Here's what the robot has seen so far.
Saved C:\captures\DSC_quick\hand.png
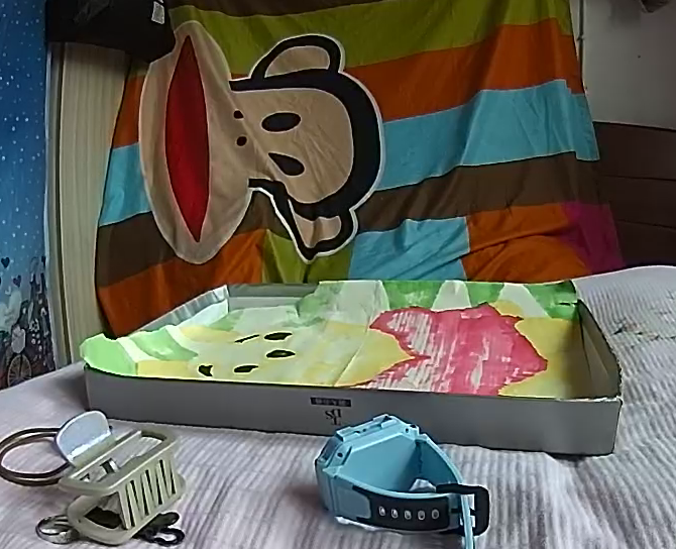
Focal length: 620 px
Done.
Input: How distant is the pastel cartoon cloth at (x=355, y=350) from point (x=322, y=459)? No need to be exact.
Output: 0.2 m
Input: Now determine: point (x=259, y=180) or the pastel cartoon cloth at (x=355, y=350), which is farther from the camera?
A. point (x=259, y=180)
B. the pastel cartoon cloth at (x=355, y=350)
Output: A
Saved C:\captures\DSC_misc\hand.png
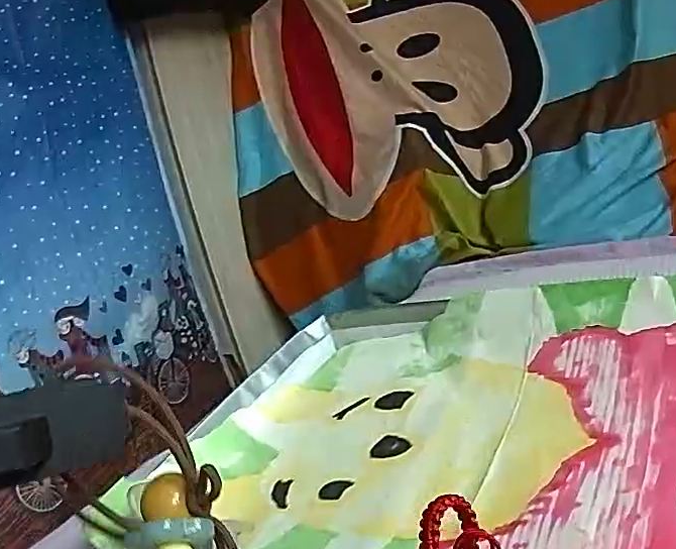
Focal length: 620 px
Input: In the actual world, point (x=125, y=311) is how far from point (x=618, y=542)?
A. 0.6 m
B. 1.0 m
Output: B
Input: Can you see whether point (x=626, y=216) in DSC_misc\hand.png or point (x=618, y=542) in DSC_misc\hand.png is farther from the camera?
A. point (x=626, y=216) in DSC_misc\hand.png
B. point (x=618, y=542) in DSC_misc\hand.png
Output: A
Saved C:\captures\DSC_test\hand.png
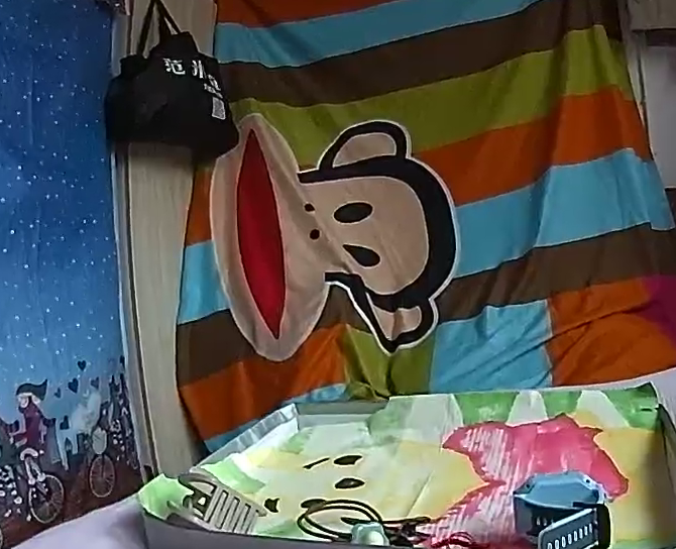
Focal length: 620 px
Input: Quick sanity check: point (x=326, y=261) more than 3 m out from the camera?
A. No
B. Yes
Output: A
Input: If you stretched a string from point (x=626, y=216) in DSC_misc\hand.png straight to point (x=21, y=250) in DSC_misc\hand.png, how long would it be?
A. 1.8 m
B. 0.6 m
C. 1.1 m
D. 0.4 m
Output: C
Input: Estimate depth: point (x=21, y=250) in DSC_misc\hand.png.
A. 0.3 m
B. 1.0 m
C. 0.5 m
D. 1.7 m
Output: B
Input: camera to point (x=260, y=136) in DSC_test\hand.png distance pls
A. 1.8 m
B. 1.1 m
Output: A
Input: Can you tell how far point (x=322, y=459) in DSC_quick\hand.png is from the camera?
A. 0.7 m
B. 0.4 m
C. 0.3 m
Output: C
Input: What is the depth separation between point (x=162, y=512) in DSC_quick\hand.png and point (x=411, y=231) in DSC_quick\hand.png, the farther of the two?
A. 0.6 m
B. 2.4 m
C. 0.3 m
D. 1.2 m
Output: D
